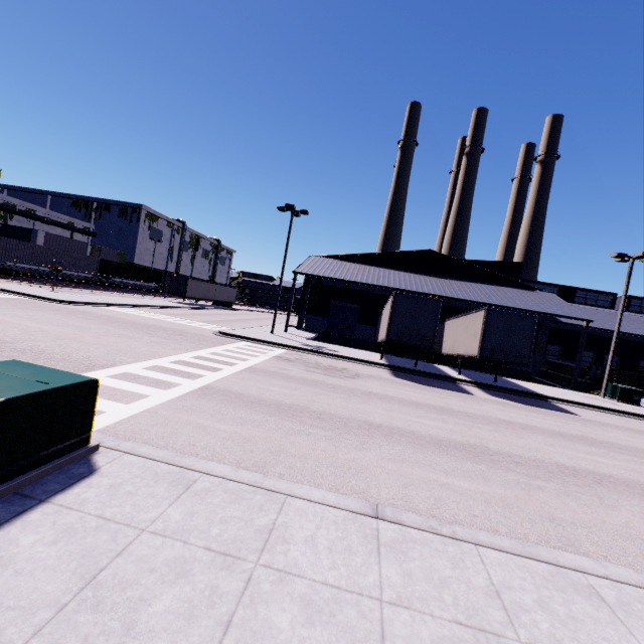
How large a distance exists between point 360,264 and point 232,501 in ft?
101

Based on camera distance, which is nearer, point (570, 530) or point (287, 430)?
point (570, 530)

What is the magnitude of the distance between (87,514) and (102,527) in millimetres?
299

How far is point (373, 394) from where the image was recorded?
40.5 ft

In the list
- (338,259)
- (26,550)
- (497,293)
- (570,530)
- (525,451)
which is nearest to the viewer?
(26,550)

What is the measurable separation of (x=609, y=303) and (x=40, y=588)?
169 feet

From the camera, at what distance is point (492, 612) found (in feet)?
10.3

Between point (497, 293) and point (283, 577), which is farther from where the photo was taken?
point (497, 293)

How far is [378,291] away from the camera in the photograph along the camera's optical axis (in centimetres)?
3328

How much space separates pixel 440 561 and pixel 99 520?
3798 millimetres

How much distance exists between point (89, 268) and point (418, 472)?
49.0m

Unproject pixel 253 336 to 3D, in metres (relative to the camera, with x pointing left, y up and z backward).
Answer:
(4.62, -0.98, -21.56)

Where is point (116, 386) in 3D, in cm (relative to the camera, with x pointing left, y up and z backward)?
(528, -167, -827)

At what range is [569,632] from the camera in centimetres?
308

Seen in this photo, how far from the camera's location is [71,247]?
4941cm

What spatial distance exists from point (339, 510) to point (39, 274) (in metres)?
45.4

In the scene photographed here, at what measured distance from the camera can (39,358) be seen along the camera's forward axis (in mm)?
9469

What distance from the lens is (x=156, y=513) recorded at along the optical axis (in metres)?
3.67

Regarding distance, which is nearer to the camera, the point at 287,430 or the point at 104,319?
the point at 287,430

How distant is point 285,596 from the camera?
2.93m

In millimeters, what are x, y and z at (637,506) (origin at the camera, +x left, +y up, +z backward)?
(-6563, -3842, -6699)

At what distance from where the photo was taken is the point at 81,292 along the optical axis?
34500 mm

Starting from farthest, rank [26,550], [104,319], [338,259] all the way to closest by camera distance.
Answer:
[338,259], [104,319], [26,550]
